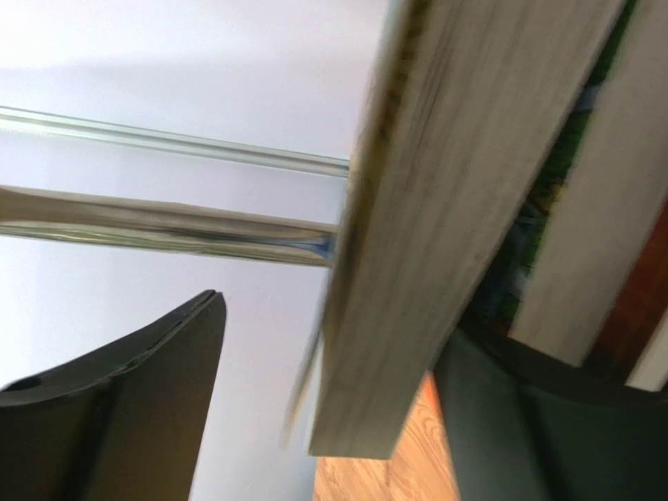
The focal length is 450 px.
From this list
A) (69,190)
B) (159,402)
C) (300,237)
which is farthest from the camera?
(69,190)

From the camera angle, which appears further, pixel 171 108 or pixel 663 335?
pixel 171 108

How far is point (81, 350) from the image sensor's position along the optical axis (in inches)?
32.03

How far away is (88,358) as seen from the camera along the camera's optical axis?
0.087 meters

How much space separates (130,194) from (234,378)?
40.0cm

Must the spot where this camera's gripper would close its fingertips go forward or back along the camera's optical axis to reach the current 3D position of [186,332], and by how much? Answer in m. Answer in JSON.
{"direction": "back", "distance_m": 0.039}

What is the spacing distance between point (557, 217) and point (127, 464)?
4.00 inches

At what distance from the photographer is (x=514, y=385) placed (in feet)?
0.261

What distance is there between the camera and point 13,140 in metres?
0.764

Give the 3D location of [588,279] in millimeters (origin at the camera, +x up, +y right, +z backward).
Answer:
(-7, 64, -114)

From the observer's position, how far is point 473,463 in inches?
4.05

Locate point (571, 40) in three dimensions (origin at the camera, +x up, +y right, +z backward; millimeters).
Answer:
(37, 42, -79)

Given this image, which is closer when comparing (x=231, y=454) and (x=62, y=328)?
(x=62, y=328)

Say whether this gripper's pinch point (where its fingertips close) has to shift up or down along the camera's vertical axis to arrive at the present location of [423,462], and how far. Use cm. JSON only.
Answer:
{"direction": "down", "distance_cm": 19.2}

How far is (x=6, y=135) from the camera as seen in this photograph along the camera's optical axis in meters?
0.762

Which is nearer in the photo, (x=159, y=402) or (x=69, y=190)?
(x=159, y=402)

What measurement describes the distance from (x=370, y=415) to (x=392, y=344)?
26mm

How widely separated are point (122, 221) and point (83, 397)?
17.8 cm

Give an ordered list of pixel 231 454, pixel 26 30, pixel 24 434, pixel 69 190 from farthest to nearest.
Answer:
1. pixel 231 454
2. pixel 69 190
3. pixel 26 30
4. pixel 24 434

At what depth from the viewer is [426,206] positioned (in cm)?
9.3

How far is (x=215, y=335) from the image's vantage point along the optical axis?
13.8cm

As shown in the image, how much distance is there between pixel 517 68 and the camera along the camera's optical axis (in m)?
0.080

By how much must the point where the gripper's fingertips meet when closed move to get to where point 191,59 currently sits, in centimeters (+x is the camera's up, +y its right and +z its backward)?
(24.6, -16.8, -38.1)

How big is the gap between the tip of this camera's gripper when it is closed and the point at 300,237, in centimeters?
9.9

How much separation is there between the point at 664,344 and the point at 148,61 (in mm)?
581

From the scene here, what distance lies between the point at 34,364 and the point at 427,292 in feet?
3.017

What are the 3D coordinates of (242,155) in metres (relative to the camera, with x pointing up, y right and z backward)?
(0.177, -0.171, -0.835)
